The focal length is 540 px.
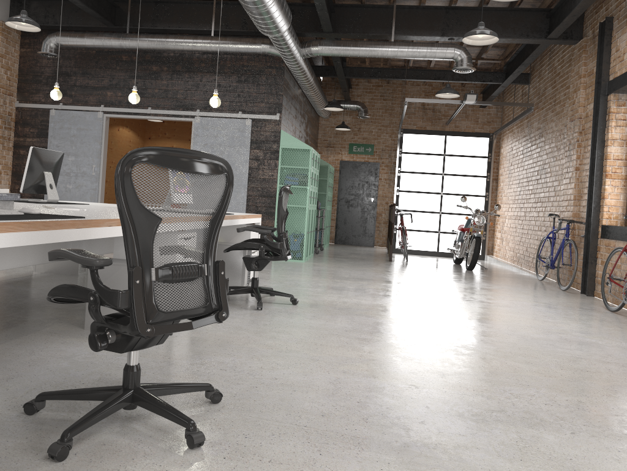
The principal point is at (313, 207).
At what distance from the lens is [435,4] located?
8.62m

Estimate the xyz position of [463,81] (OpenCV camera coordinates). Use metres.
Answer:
(3.01, -2.52, 10.85)

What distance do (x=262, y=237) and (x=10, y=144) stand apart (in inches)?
182

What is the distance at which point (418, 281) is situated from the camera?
727 cm

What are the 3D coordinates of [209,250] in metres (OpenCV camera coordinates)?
(-0.43, 0.17, 2.23)

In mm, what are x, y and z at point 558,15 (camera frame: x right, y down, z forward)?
(3427, -2692, 7578)

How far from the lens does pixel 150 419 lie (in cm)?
219

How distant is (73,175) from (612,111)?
26.7 feet

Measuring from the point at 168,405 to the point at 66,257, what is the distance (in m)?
0.68

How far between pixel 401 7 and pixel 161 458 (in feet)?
25.2

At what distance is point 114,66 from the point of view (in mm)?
9050

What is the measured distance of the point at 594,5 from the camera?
7.57 m

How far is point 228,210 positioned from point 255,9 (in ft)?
12.1

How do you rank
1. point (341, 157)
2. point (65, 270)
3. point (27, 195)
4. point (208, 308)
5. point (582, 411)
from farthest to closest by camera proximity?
1. point (341, 157)
2. point (27, 195)
3. point (65, 270)
4. point (582, 411)
5. point (208, 308)

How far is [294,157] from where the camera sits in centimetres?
905

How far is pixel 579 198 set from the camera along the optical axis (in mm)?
7623

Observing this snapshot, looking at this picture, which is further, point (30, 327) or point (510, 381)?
point (30, 327)

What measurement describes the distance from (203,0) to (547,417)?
7878 millimetres

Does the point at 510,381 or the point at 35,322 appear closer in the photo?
the point at 510,381

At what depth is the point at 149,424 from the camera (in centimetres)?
214

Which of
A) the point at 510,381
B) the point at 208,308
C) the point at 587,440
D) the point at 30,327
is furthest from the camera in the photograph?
the point at 30,327

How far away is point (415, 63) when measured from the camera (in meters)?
12.1
